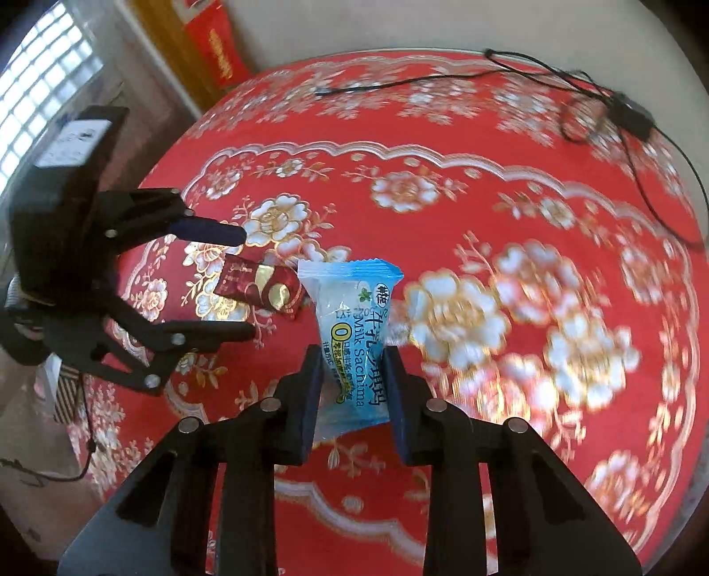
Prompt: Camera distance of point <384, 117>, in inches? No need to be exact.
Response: 9 inches

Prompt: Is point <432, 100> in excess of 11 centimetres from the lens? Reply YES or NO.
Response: YES

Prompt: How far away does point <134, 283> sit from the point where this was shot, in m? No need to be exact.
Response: 0.25 metres

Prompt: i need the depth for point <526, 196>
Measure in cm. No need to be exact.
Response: 16 centimetres

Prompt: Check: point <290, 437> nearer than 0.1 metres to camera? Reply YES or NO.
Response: YES

